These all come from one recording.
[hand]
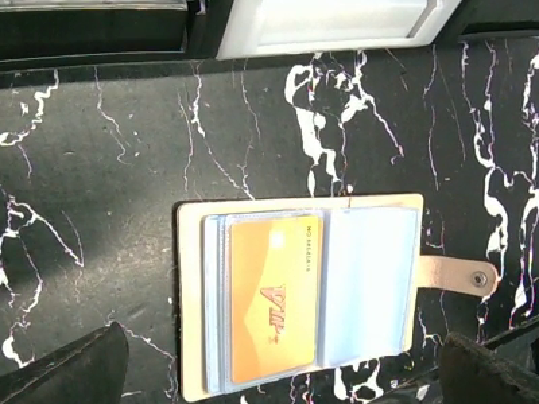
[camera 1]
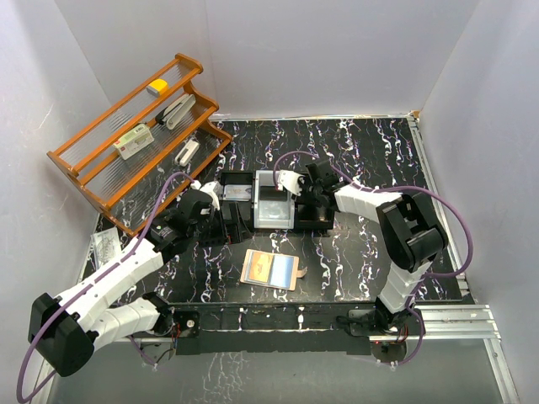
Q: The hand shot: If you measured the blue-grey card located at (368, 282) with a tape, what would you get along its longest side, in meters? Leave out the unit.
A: 0.093
